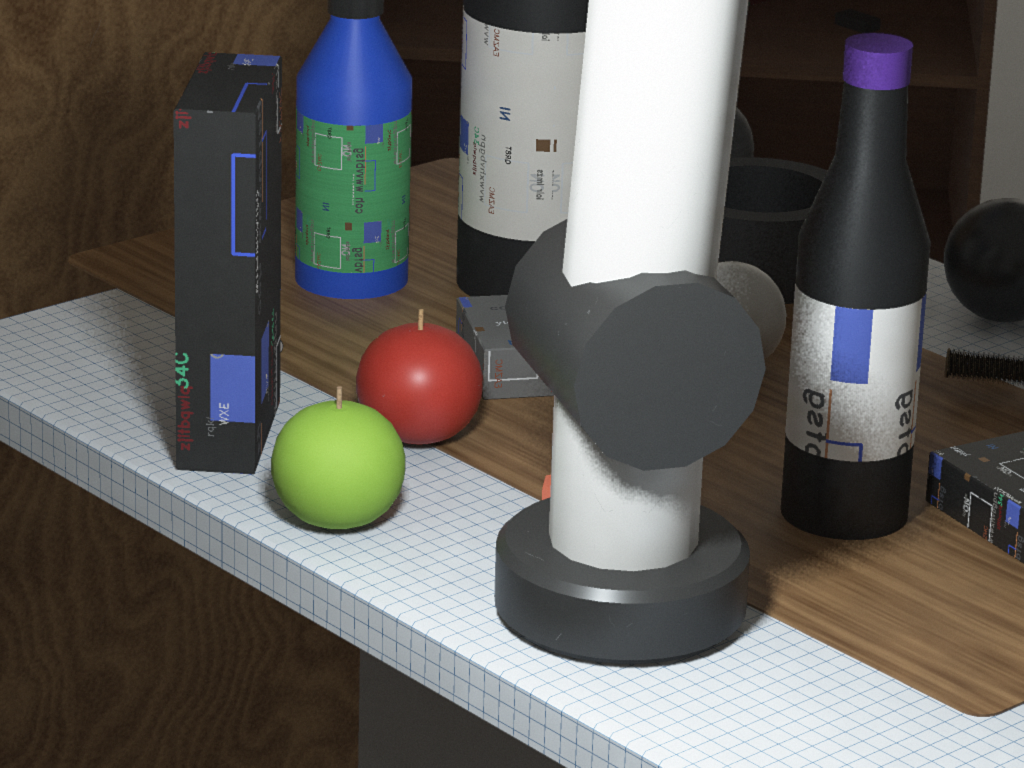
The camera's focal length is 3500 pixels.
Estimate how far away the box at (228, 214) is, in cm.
167.1
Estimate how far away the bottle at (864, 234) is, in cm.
162.6
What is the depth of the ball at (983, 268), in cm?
185.7
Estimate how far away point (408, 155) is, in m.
1.875
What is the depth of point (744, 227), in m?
1.877
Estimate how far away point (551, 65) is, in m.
1.821
